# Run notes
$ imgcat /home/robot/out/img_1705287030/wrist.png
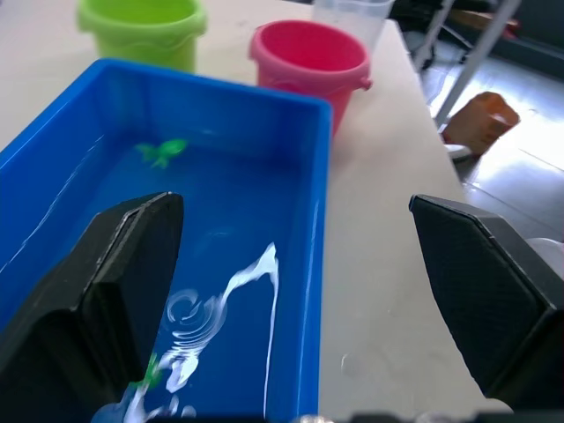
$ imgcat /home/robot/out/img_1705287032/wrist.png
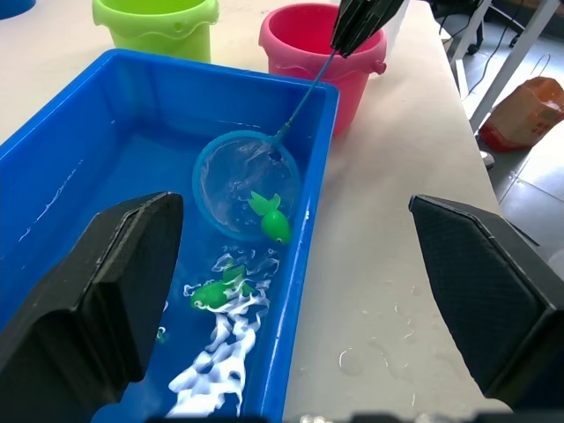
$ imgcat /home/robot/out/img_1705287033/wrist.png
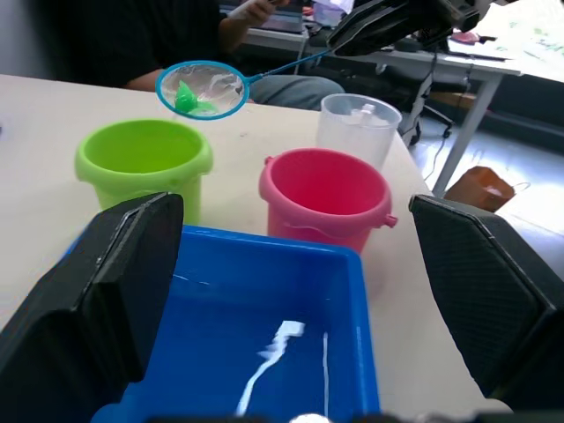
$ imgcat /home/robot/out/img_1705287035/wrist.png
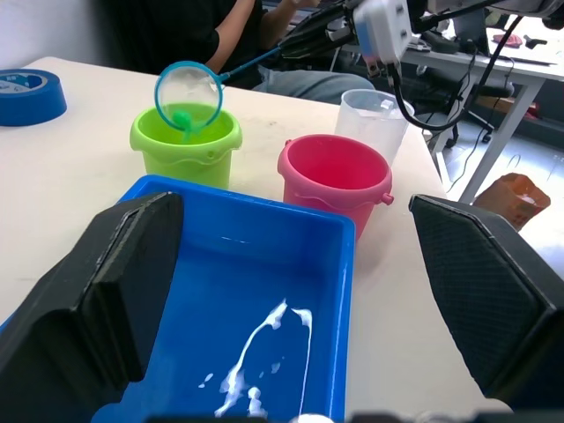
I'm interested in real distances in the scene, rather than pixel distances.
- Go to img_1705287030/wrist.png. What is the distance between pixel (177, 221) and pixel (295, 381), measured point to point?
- 9.4 cm
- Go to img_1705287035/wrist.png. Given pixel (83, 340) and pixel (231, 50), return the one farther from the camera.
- pixel (231, 50)
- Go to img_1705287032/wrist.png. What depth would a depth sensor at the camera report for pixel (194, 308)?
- 21.5 cm
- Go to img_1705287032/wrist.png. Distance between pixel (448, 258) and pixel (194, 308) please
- 17.0 cm
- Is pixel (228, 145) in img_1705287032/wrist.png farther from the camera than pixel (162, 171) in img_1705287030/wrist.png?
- no
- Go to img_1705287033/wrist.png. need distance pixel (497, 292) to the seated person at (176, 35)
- 99.8 cm
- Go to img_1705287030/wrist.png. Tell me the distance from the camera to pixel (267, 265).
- 25.2 cm
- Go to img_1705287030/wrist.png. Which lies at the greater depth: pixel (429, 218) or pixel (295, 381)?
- pixel (295, 381)
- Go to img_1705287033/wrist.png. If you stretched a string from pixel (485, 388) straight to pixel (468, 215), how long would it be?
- 3.6 cm
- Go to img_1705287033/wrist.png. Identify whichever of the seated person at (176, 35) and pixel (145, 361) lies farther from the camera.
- the seated person at (176, 35)
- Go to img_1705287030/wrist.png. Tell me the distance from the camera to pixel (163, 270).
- 8.0 cm
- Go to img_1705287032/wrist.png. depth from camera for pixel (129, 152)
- 30.6 cm
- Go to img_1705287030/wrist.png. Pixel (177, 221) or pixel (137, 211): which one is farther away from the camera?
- pixel (177, 221)
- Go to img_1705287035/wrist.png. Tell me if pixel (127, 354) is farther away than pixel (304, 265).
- no
